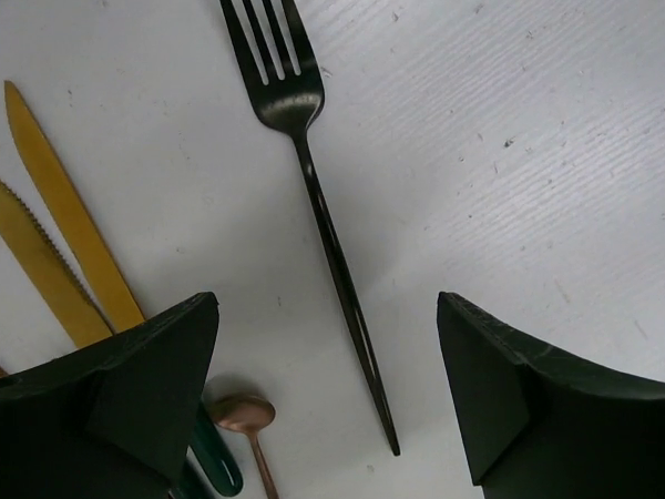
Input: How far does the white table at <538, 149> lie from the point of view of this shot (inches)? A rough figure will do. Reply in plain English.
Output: From the viewpoint of this photo, the white table at <538, 149> is 6in away.
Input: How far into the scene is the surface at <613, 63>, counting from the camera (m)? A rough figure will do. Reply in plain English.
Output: Measured from the camera, the surface at <613, 63> is 0.15m away.
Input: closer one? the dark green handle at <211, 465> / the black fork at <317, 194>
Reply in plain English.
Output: The nearer to the camera, of the dark green handle at <211, 465> and the black fork at <317, 194>, is the black fork.
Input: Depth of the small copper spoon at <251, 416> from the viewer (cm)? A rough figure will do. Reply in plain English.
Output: In this image, the depth of the small copper spoon at <251, 416> is roughly 19cm.
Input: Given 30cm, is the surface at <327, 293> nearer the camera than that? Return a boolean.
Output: True
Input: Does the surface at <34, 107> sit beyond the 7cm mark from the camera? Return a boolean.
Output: True
